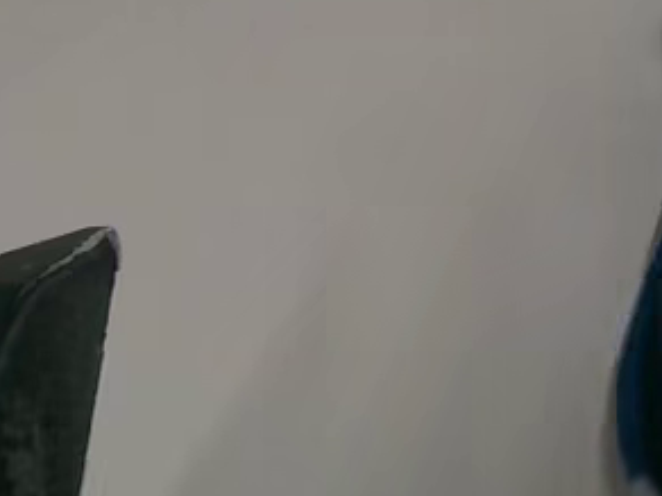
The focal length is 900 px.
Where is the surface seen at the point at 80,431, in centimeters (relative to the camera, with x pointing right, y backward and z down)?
(-2.5, -9.0, 1.8)

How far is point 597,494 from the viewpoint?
0.570ft

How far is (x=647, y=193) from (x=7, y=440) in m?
0.19

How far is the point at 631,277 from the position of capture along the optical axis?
0.21 metres

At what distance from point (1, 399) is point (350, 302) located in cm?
14.6

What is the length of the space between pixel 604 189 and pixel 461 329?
5.7cm

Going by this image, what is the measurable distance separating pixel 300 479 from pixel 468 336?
4.9cm

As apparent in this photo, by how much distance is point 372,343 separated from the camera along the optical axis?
0.669ft

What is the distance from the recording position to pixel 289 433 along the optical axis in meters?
0.19

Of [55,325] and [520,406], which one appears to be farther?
[520,406]

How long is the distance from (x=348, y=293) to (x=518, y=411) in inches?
1.92

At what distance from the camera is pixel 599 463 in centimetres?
17.8

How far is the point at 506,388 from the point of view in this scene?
7.58 inches

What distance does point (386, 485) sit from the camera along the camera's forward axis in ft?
0.59

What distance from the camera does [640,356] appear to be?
7.29 inches

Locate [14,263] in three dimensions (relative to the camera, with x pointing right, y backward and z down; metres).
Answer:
(-0.030, -0.085, 0.001)

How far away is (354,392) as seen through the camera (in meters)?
0.20

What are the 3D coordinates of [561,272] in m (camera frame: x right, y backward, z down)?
(0.053, -0.211, 0.006)
